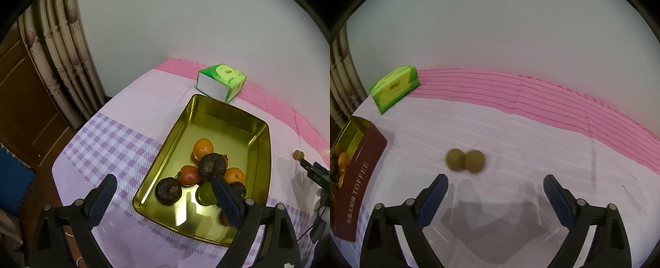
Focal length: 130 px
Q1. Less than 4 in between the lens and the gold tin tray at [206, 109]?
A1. no

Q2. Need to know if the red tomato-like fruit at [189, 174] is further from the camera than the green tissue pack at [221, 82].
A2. no

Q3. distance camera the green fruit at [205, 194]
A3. It's 6.3 in away.

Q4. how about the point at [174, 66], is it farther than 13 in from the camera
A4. yes

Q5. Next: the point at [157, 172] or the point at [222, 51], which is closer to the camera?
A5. the point at [157, 172]

